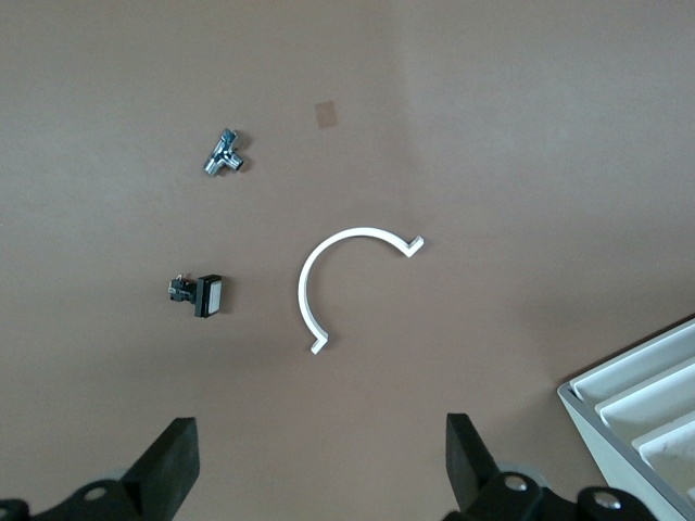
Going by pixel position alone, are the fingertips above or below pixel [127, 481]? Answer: above
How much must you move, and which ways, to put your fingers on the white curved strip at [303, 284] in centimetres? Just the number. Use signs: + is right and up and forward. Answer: -4.9, 0.7, 35.8
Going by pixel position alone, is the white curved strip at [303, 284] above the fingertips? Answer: yes
